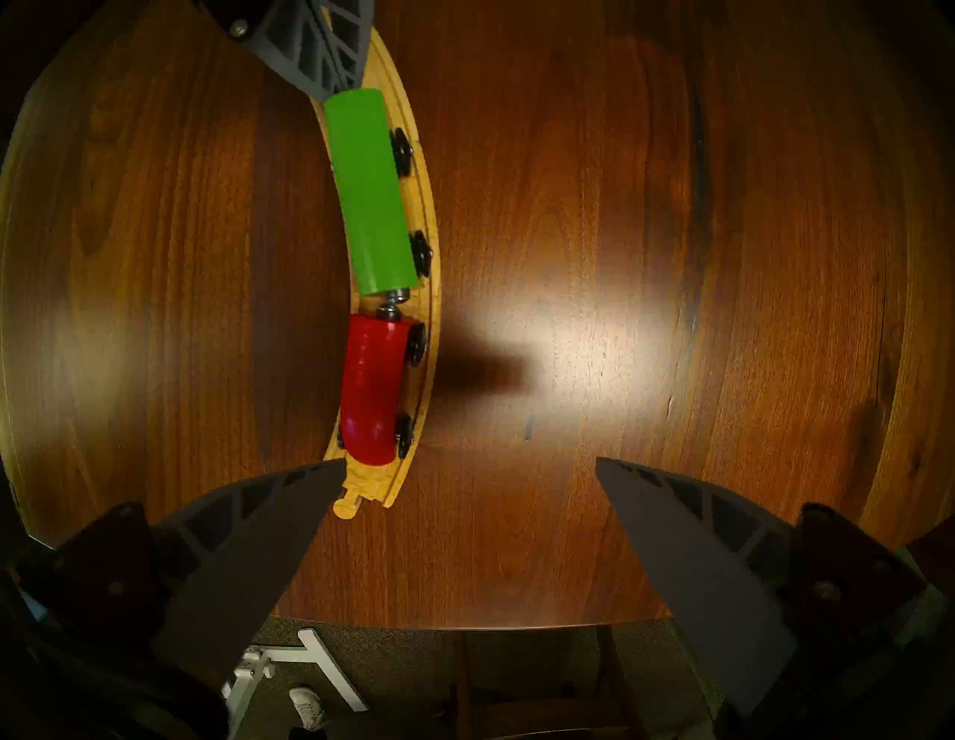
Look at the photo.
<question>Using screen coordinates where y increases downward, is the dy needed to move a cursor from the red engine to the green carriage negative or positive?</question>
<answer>negative</answer>
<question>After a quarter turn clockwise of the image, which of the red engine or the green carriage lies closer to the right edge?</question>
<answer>the green carriage</answer>
